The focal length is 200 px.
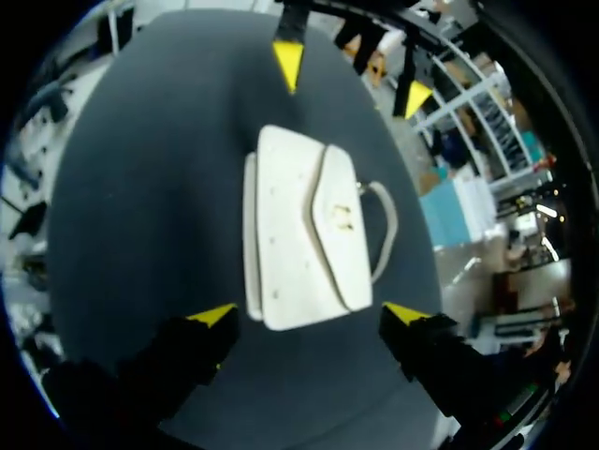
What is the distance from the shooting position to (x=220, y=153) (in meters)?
0.22

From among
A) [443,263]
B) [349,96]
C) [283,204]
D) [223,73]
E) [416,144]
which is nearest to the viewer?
[283,204]

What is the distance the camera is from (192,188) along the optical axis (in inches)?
7.64

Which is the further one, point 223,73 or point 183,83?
point 223,73

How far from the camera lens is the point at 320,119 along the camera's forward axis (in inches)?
12.58

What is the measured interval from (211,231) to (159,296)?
9.2cm

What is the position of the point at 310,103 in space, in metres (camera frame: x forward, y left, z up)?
(0.320, -0.002, 0.246)

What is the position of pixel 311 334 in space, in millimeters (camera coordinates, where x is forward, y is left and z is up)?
(222, -2, -122)

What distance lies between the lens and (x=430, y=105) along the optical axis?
2.49 meters

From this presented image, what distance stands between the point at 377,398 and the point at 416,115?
331.9 cm

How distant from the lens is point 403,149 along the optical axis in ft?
6.68

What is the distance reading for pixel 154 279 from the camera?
15.5 centimetres

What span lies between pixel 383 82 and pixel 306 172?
11.730ft

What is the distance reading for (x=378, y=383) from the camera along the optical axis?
0.25 meters

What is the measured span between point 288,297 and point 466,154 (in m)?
3.16

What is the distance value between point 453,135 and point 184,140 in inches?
129.25

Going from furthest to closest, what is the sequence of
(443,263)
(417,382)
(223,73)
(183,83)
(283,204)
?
(443,263) → (417,382) → (223,73) → (183,83) → (283,204)

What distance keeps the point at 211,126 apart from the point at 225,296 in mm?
219

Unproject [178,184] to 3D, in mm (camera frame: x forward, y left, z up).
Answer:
(187, 149, 56)

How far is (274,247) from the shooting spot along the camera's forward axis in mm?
167

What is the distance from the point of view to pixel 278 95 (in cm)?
28.9

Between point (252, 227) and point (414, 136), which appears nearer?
point (252, 227)
